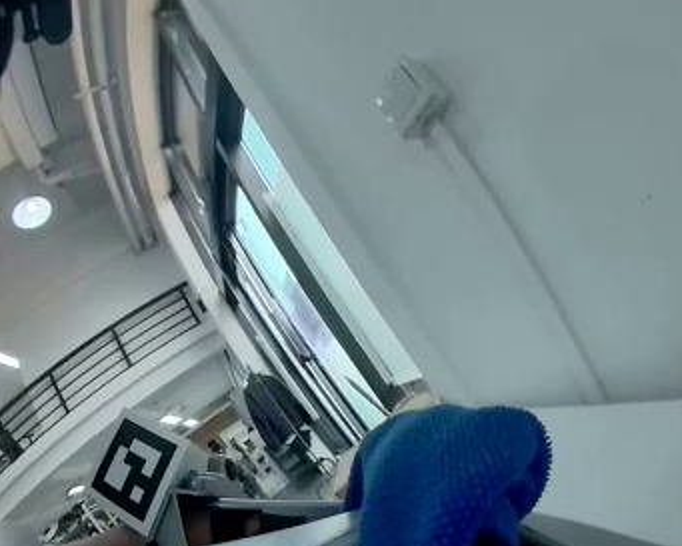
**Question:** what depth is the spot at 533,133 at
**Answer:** 29.9 centimeters, roughly.

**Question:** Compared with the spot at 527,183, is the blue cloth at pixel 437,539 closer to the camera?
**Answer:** yes

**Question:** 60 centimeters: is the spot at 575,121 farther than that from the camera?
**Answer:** no

